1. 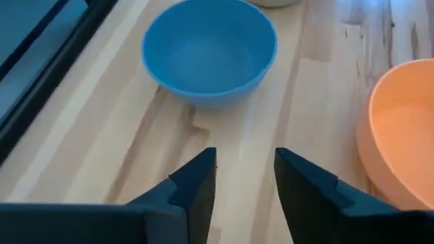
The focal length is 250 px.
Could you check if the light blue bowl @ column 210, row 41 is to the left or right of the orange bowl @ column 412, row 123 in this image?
left

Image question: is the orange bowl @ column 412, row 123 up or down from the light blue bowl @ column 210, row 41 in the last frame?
down

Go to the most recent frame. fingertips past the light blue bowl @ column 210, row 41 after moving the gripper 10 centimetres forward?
no

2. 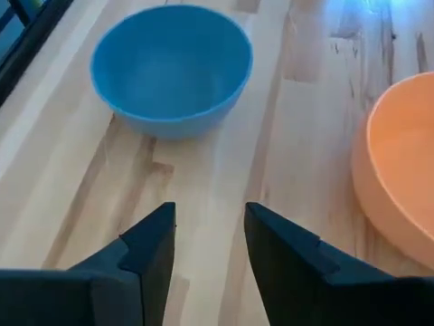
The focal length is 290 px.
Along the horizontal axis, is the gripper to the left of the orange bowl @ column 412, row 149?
yes

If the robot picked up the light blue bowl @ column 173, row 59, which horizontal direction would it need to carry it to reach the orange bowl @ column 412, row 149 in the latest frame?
right

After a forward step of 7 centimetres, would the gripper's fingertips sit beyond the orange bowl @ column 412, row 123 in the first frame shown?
no

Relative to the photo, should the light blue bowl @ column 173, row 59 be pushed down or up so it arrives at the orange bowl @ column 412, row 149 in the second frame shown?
down

